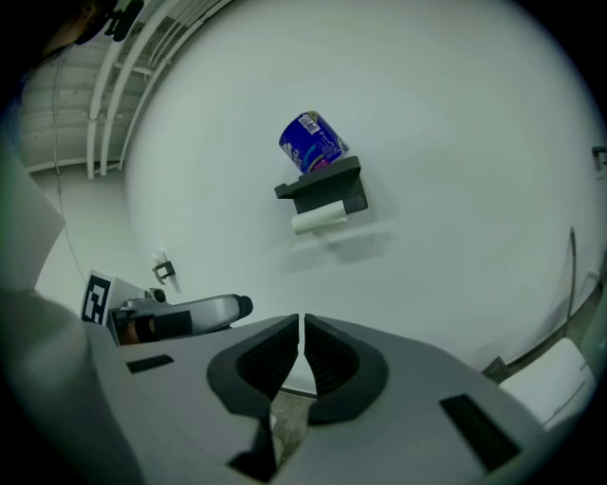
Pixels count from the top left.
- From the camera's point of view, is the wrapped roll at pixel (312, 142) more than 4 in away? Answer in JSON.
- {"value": true}
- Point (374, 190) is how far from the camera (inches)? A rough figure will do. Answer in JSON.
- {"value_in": 11}
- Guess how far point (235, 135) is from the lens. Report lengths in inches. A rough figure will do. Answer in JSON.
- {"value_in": 14}
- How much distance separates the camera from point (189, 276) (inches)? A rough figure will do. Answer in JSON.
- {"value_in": 27}
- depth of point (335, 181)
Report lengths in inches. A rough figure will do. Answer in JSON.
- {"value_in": 12}
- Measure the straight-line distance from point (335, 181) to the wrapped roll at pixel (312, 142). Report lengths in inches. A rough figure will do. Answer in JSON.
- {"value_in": 5}
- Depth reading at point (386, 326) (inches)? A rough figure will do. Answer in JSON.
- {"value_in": 14}
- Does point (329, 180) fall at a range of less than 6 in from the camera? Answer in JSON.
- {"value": false}
